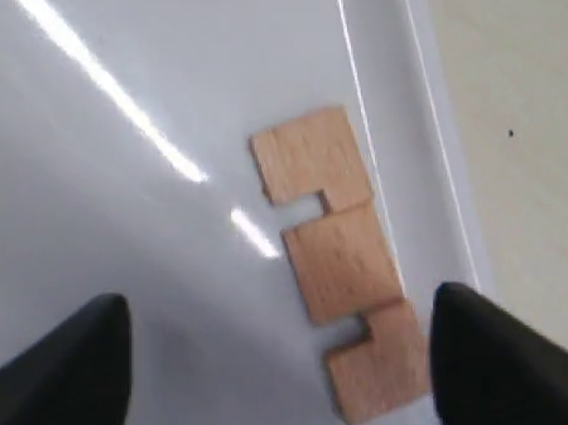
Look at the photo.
Which is closer to where the photo was taken from, the spot at pixel x=500, y=313 or the spot at pixel x=232, y=4? Answer: the spot at pixel x=500, y=313
How far back from the lens is the spot at pixel x=376, y=242? Answer: approx. 16.3 centimetres
Report the point-to-point distance between the spot at pixel x=106, y=368 and the spot at pixel x=376, y=242. Answer: approx. 8.1 centimetres
How far is the spot at pixel x=101, y=57 from where the picture was taken? Answer: approx. 15.3 centimetres
What distance separates the spot at pixel x=333, y=122 from the camera? Answer: approx. 15.8 centimetres
Find the distance between the spot at pixel x=409, y=164 and the camera. Answer: approx. 16.5 centimetres
